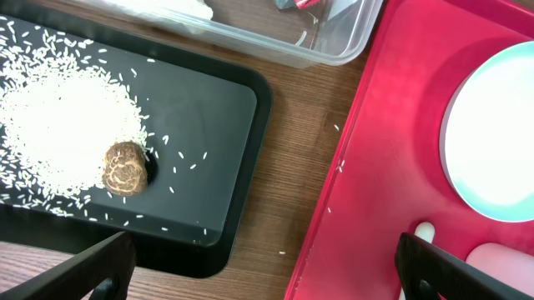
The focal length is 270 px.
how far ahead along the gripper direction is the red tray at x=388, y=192 16.8 cm
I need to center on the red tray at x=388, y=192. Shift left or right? right
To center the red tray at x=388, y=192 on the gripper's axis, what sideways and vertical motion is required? right 12.9 cm; down 9.4 cm
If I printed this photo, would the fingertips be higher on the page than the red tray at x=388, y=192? no
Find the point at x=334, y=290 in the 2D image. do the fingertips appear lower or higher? higher
